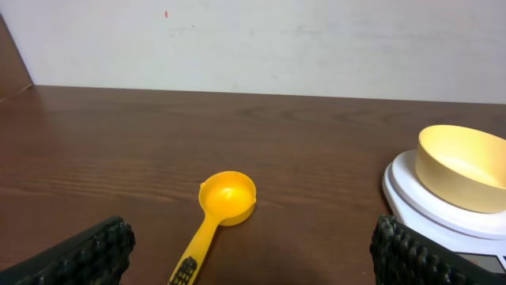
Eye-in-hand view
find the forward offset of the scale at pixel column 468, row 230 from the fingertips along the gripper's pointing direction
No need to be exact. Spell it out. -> twelve centimetres
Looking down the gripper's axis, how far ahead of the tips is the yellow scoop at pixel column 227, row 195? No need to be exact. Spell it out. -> eighteen centimetres
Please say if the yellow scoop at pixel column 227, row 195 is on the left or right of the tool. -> left
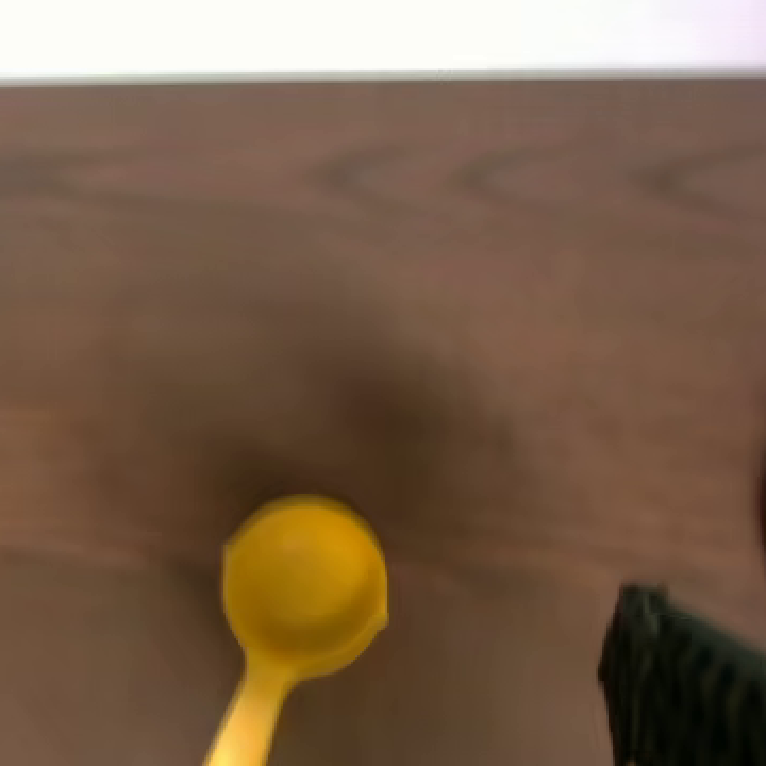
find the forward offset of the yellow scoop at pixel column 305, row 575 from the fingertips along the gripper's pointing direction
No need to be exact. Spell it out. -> fifteen centimetres
